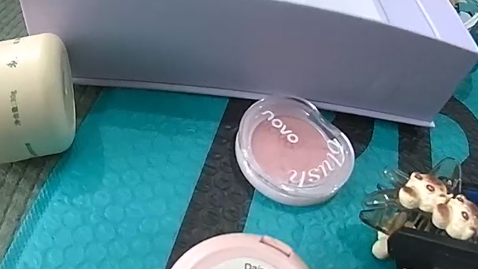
Operator: In the camera's view, which way would the blush compact need to slide to line up with the cream jar: right or left?
Robot: left
Operator: If you average the pixel positions of the cream jar and the blush compact, is the result to the right or left of the cream jar?
Robot: right
Operator: Suppose a fan blew on the teal bubble mailer from the side that faces away from the centre of the picture. Which way would it get pushed, right or left?
Robot: right
